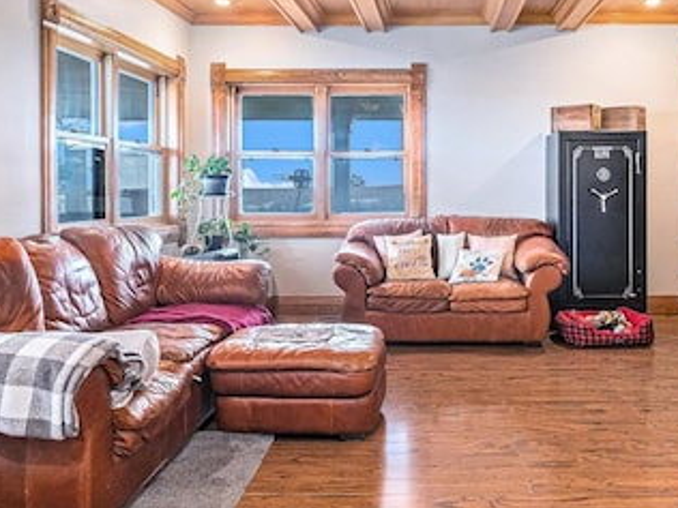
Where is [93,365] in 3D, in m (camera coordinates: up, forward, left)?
(-0.35, 2.35, 0.77)

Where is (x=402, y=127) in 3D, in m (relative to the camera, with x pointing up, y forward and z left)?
(1.20, 6.28, -0.61)

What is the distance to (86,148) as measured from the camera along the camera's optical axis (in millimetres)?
4843

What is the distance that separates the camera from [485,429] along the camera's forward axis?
11.1 feet

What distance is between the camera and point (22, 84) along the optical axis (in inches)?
154

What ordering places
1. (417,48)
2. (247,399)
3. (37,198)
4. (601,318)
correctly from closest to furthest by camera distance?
(247,399)
(37,198)
(601,318)
(417,48)

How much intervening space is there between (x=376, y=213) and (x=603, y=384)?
2927mm

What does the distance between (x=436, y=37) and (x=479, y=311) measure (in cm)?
264

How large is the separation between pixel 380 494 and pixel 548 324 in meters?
2.63

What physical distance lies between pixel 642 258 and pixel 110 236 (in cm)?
402

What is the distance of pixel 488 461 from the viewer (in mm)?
2988

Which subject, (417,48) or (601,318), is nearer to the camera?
(601,318)

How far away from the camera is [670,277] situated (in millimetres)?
5898

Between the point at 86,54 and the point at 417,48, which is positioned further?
the point at 417,48

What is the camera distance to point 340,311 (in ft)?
20.4

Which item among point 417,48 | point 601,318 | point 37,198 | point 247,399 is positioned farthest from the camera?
point 417,48

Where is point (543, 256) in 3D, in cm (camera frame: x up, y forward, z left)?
(-2, 496, -155)

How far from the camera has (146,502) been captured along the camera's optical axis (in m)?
2.77

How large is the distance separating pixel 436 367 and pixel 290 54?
10.7 ft

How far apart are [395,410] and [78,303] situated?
171 centimetres

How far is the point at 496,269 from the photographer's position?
209 inches

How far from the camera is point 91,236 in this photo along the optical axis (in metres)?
4.05

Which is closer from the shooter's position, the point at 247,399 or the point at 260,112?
the point at 247,399
